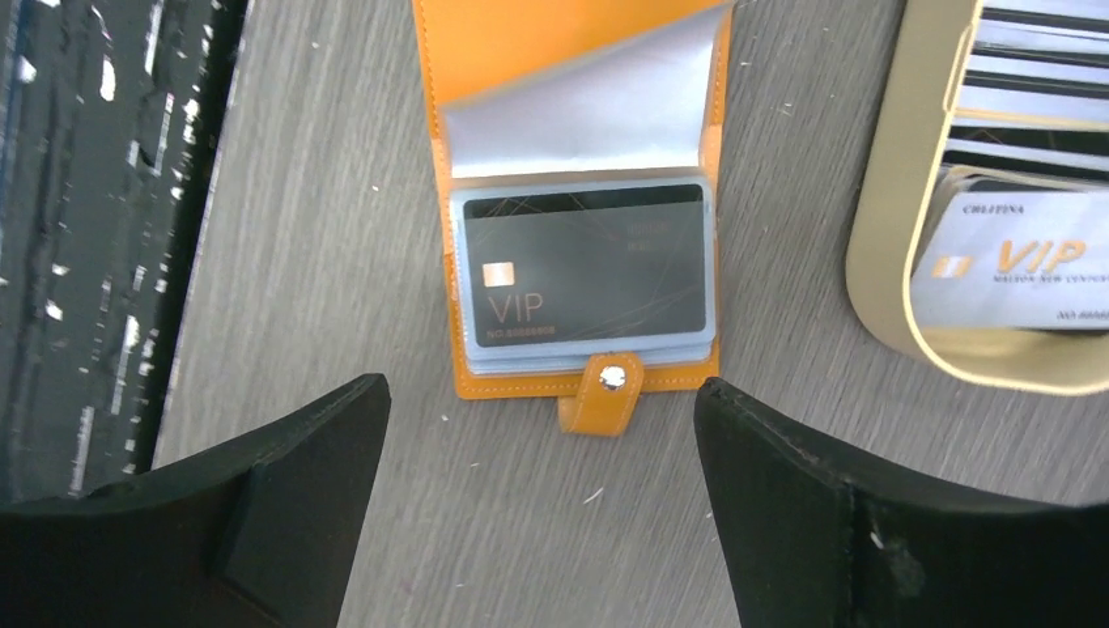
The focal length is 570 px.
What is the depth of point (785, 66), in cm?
20.6
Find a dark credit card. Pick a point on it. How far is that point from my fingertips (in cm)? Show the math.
Where the fingertips would meet: at (536, 389), depth ≈ 14.9 cm
Dark credit card: at (587, 258), depth ≈ 20.4 cm
Forward = object depth − fingertip depth = 20.4 − 14.9 = 5.5 cm
Right of the fingertips ≈ 1.7 cm
Down from the fingertips ≈ -4.1 cm
Total distance = √(forward² + right² + down²) = √(5.5² + 1.7² + (-4.1)²) = 7.1 cm
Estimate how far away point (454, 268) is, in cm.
20.8
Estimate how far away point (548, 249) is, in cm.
20.3
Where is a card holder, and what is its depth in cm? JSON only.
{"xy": [576, 85], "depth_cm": 18.6}
